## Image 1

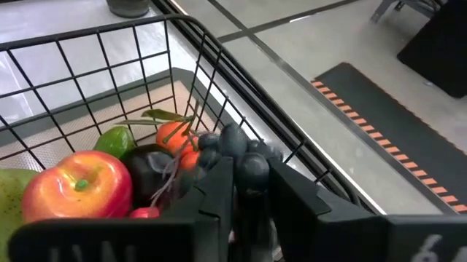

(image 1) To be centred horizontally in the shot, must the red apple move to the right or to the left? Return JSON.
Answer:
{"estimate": "right"}
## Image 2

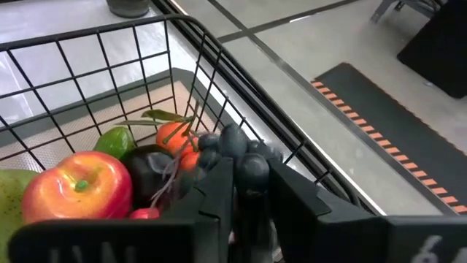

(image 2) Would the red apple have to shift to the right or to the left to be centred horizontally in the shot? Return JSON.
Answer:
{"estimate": "right"}
